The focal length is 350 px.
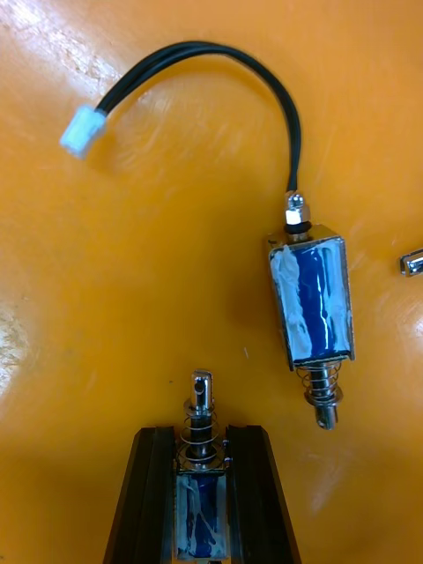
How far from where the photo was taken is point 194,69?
0.235 ft

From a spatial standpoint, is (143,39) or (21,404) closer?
(143,39)

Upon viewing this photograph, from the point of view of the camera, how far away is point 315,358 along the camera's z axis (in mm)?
79

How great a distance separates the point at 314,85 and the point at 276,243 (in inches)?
1.38

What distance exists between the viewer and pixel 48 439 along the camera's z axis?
0.09 meters

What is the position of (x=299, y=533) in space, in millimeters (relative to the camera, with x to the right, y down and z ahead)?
(31, 84, 111)

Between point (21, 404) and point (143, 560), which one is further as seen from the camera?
point (21, 404)

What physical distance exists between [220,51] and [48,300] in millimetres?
67

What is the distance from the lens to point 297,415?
9.8 cm

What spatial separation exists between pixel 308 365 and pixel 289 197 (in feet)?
0.13

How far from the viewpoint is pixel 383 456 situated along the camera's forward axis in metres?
0.10

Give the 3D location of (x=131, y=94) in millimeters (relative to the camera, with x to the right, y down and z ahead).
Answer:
(-15, -38, 72)

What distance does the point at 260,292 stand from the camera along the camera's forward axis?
0.09 metres

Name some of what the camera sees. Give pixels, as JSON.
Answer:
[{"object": "black cable", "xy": [294, 149]}]

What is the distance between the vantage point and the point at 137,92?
7.2 centimetres

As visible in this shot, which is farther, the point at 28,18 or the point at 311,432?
the point at 311,432

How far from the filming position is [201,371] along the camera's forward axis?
0.299 ft

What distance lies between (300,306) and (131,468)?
0.06 m
